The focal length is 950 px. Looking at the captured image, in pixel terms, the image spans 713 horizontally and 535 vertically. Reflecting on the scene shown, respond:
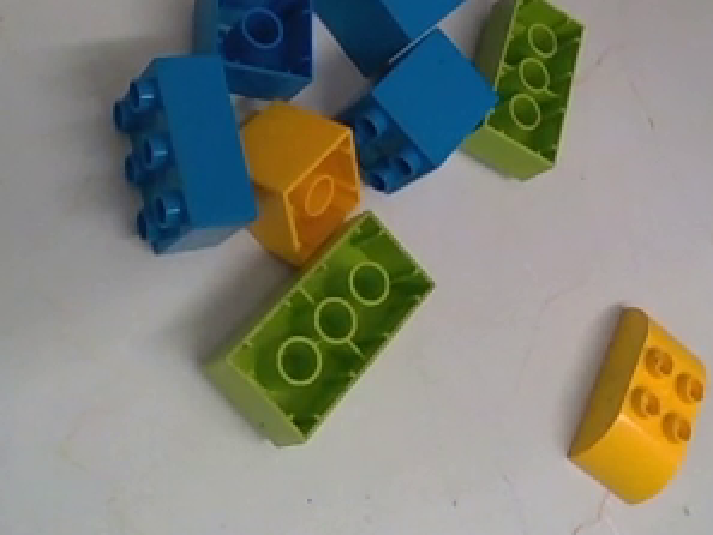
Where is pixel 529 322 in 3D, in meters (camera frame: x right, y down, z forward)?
(0.061, 0.019, 0.330)

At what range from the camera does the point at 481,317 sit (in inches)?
12.64

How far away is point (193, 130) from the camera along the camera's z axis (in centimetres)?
25.1

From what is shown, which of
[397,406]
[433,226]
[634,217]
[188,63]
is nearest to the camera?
[188,63]

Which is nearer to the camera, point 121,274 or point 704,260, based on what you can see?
point 121,274

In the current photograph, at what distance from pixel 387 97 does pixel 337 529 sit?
0.127 metres

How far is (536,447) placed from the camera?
0.321m

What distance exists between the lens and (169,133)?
248 mm

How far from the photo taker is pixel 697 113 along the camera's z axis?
398 mm

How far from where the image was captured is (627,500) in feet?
1.085

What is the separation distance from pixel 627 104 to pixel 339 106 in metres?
0.136

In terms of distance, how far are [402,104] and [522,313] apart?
0.091 meters

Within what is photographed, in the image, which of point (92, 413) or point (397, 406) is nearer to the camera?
point (92, 413)

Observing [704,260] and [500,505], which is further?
[704,260]

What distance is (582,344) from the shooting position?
1.112ft

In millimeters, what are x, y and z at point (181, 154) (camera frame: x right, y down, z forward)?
(-45, -30, 249)

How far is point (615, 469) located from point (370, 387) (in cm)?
9.3

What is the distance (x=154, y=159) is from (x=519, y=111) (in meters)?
0.138

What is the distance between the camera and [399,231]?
31.3cm

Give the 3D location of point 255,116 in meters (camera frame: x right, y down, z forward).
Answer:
(-0.030, -0.045, 0.281)

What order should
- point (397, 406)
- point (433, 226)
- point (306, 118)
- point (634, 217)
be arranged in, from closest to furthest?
point (306, 118), point (397, 406), point (433, 226), point (634, 217)

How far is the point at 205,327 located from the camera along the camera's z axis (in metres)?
0.275

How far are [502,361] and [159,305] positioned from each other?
0.118m
